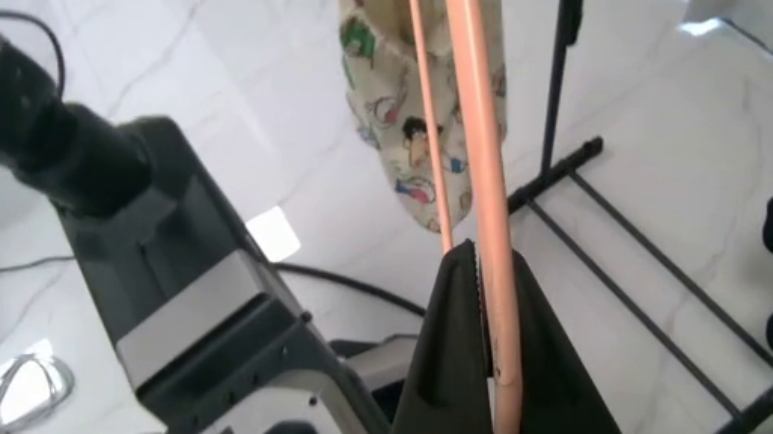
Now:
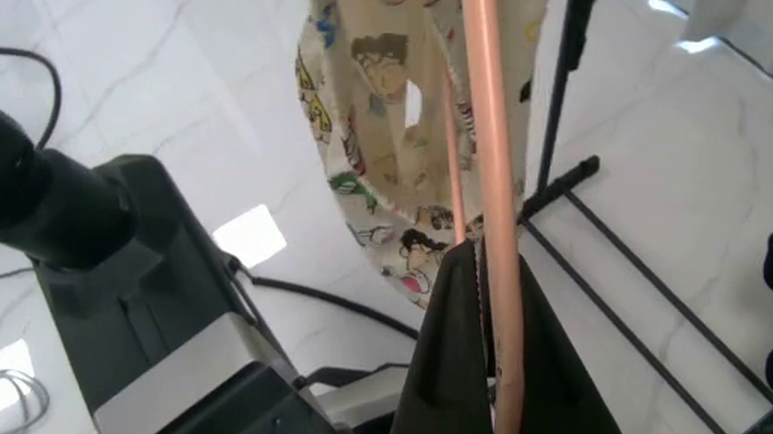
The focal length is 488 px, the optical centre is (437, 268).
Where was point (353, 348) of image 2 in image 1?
[363, 324]
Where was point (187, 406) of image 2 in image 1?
[201, 334]
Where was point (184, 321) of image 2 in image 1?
[198, 260]
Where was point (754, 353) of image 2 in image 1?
[757, 322]
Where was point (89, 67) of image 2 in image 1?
[108, 66]
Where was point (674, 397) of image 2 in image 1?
[680, 369]
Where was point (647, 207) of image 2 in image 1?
[651, 185]
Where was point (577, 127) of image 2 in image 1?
[581, 110]
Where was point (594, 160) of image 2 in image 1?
[598, 141]
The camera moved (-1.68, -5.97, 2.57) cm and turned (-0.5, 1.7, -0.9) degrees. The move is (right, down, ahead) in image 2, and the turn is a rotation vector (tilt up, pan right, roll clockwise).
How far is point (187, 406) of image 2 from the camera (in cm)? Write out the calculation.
Match in image 1: (201, 334)
Lens distortion: small
Corrected for the turn = (201, 334) rotated by (0.5, -1.7, 0.9) degrees = (182, 327)
Disparity in y = 327 - 406 = -79 px
Pixels from centre = 327 - 268 = 59 px
Depth = (focal length · move down - pixels from centre · move ahead) / disparity = (488 · (-5.97) - 59 · 2.57) / (-79) = (-2913.36 - 151.63) / (-79) = -3064.99 / (-79) = 38.8 cm
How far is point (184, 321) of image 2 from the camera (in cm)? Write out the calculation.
Match in image 1: (198, 260)
Lens distortion: small
Corrected for the turn = (198, 260) rotated by (0.5, -1.7, 0.9) degrees = (180, 252)
Disparity in y = 252 - 321 = -69 px
Pixels from centre = 252 - 268 = -16 px
Depth = (focal length · move down - pixels from centre · move ahead) / disparity = (488 · (-5.97) - (-16) · 2.57) / (-69) = (-2913.36 - (-41.12)) / (-69) = -2872.24 / (-69) = 41.6 cm
